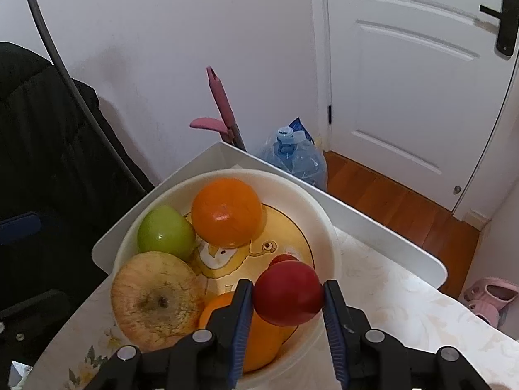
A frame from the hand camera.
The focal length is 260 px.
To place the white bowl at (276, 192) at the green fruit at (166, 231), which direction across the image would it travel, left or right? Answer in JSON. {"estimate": "left"}
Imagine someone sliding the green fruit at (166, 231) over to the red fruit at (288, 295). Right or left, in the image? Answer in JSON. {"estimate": "right"}
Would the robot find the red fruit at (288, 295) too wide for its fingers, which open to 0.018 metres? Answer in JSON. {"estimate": true}
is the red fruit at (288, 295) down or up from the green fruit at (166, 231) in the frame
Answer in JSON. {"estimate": "down"}
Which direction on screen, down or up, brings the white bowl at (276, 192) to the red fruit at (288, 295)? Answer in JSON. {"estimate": "down"}
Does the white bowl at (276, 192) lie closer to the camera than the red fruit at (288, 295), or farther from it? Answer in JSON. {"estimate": "farther"}
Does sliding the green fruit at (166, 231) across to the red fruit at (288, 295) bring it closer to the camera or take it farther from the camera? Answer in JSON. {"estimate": "closer"}
